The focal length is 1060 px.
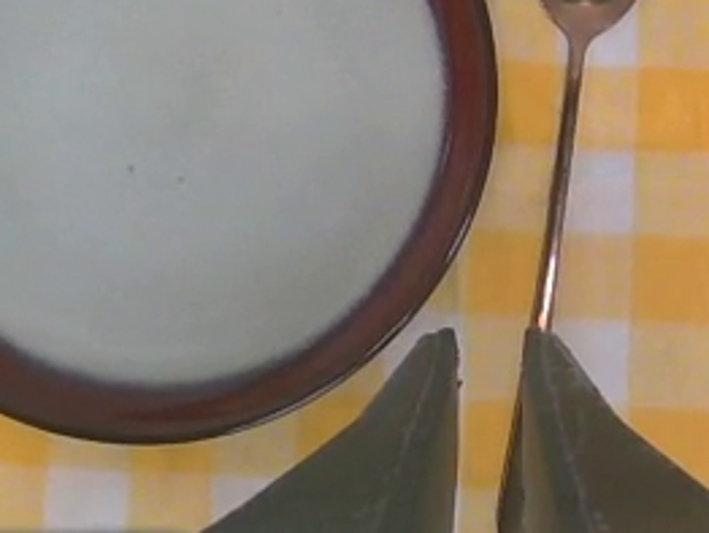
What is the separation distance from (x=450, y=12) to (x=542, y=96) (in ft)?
0.124

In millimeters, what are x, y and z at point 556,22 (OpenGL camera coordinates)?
(62, 74, -315)

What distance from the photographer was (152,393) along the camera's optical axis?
12.58 inches

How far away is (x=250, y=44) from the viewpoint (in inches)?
12.80

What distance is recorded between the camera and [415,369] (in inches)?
5.12

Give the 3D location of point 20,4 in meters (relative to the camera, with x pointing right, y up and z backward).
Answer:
(-0.101, 0.080, -0.335)

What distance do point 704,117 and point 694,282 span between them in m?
0.050

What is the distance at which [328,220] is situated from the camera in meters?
0.319

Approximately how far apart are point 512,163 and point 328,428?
97 millimetres

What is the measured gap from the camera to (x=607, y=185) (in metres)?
0.313

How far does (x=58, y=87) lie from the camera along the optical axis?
33.2cm

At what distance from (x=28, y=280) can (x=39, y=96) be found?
56 mm

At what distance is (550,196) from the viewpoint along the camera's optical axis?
31.5 centimetres

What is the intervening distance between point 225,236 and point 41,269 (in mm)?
56

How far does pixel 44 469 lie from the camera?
13.09 inches

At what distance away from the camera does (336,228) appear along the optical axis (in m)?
0.318

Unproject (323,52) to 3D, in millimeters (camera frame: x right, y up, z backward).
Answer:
(-9, 65, -322)

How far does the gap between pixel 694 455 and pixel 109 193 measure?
19.2 centimetres
